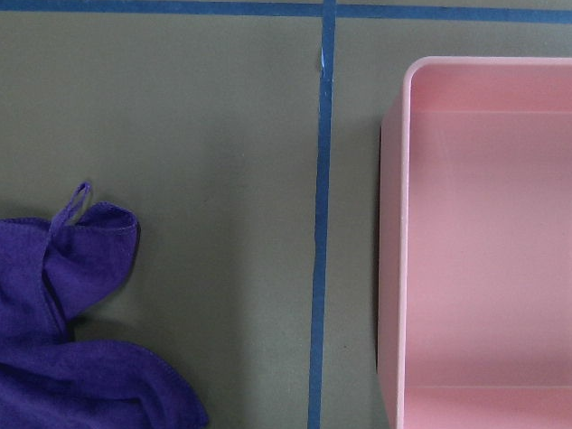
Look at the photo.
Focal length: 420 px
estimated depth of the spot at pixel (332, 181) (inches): 13.1
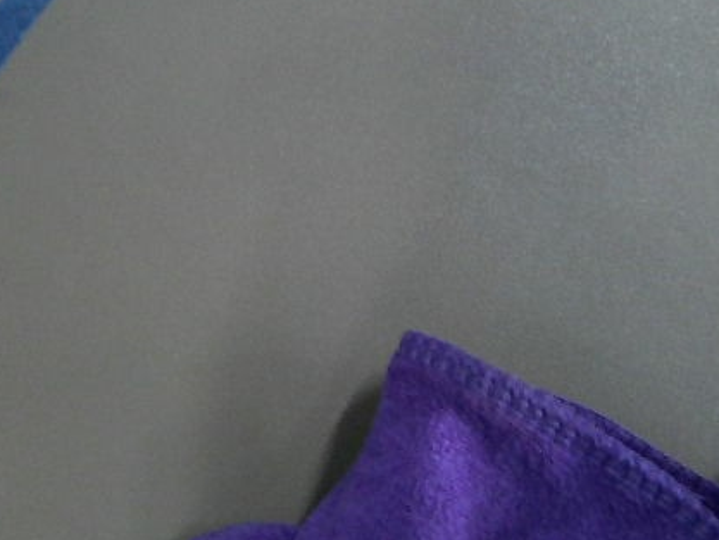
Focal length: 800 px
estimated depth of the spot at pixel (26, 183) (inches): 7.2
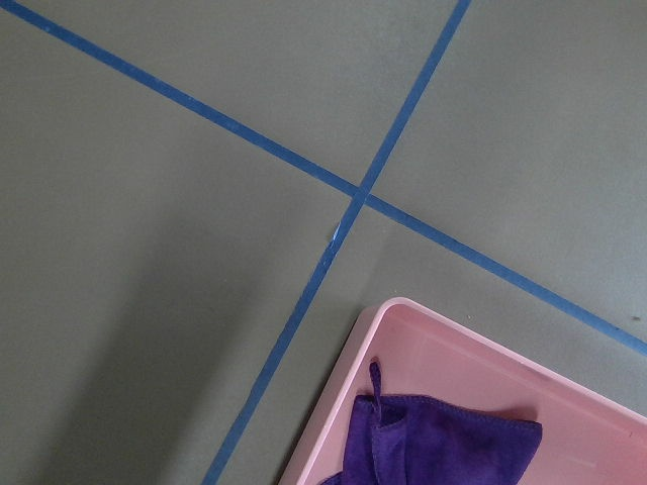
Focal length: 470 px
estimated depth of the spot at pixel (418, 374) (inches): 15.0
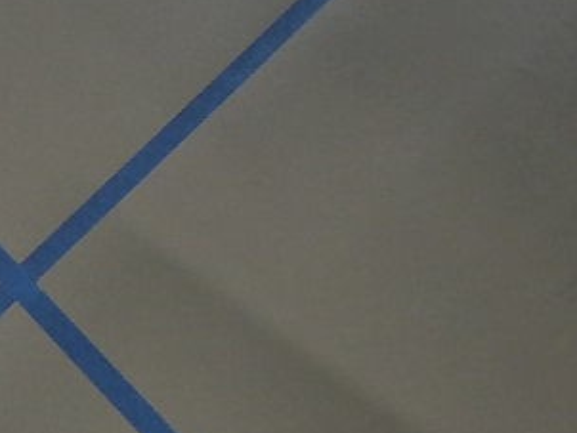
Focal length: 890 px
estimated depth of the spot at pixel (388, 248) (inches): 13.5
